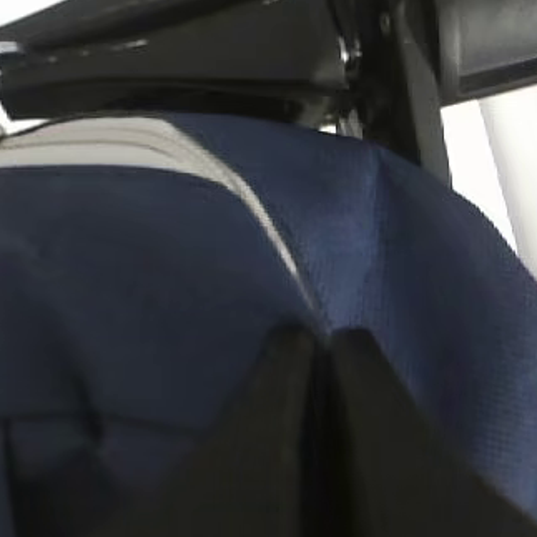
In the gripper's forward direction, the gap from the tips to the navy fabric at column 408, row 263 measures 2.1 centimeters.
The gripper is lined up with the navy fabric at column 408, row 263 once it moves 1.4 centimeters right and 1.5 centimeters up.
